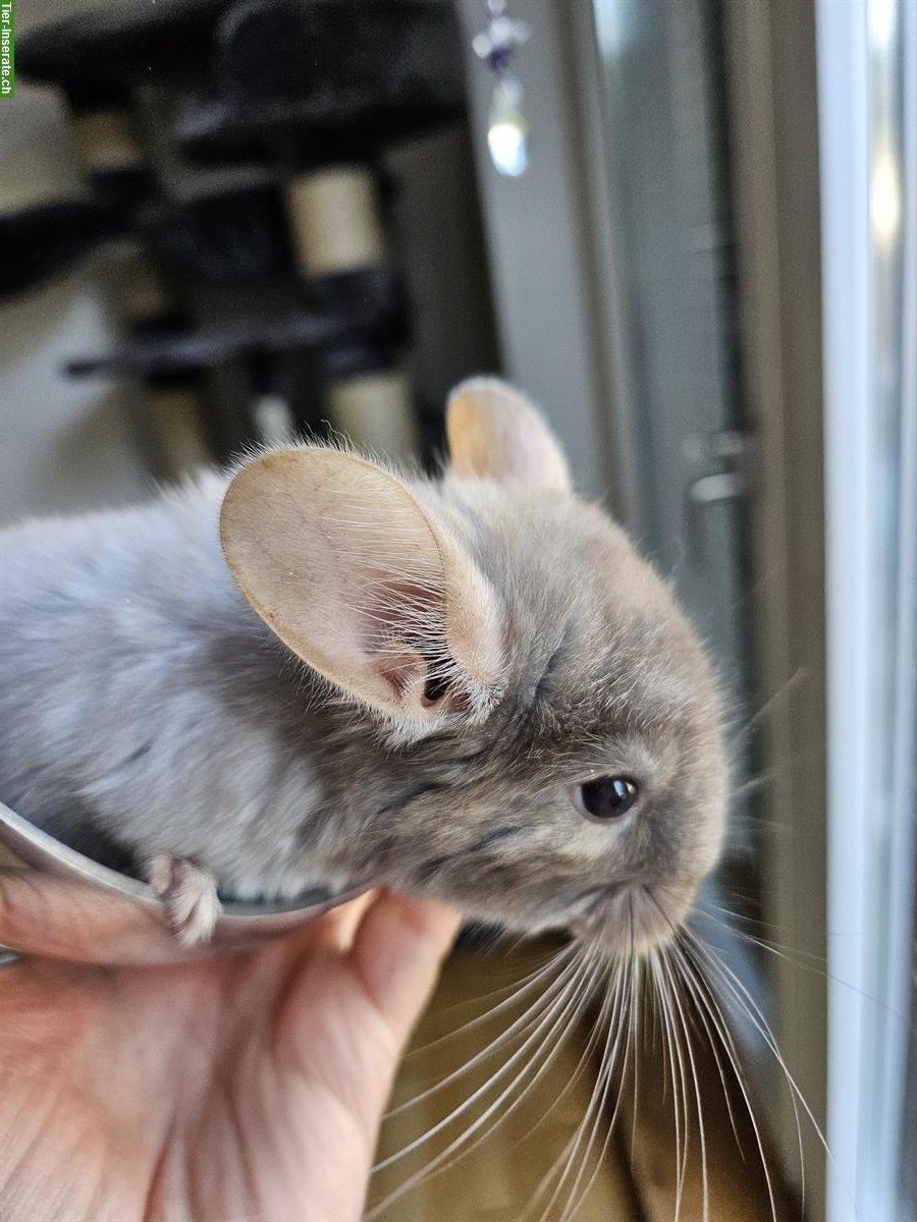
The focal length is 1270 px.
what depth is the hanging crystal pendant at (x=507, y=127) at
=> 55.0 centimeters
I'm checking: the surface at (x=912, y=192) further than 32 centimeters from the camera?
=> yes
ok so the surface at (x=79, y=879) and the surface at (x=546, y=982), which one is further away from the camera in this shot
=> the surface at (x=546, y=982)
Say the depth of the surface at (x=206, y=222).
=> 42.0 centimeters
